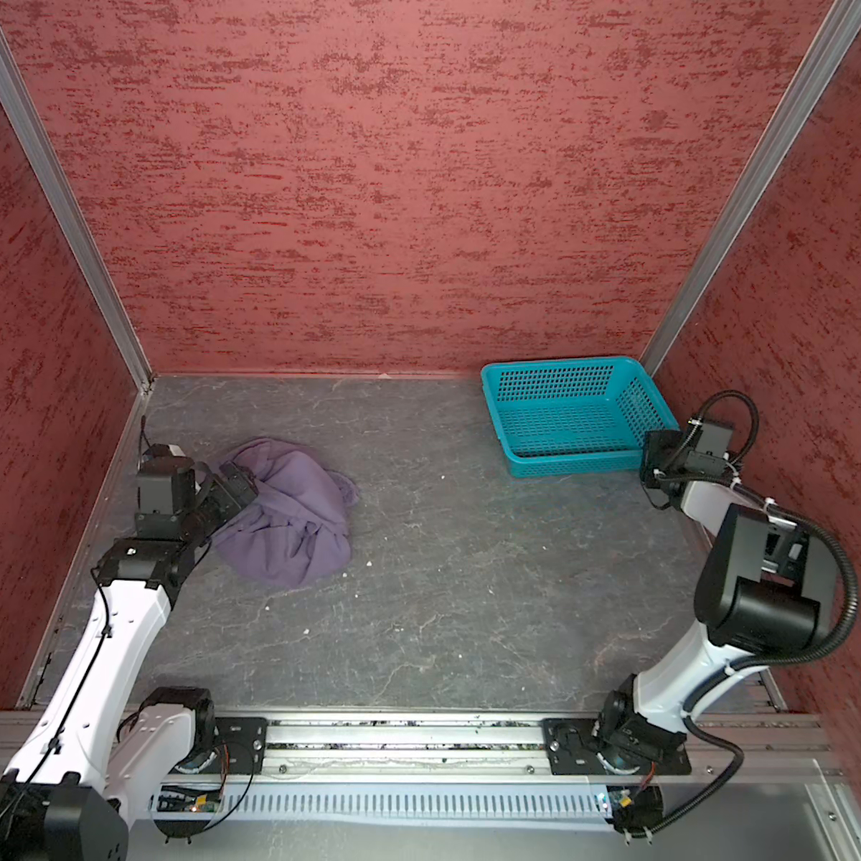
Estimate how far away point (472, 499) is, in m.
1.030
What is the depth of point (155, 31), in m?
0.736
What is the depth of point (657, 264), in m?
1.041
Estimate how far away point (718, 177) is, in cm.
91.5
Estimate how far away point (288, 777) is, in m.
0.735
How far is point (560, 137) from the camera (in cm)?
84.4
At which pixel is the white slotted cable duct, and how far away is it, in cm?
(587, 805), 71.5 cm
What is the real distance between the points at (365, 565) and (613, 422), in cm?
63.9
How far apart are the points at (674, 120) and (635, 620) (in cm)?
82.3
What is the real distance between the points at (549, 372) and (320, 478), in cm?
55.9
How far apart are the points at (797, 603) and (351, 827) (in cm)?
60.7
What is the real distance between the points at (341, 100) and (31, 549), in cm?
88.2
